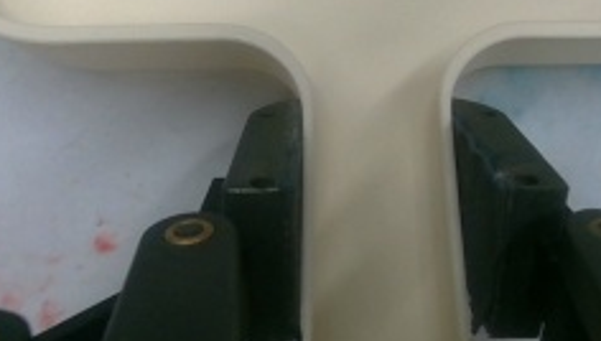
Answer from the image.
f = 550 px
The distance between the lens and pixel column 19, row 253 is 11.9 centimeters.
Pixel column 553, row 26 and pixel column 19, row 253 sit about 11.2 centimeters from each other.
The camera depth at pixel column 553, row 26 is 8.6 centimeters.
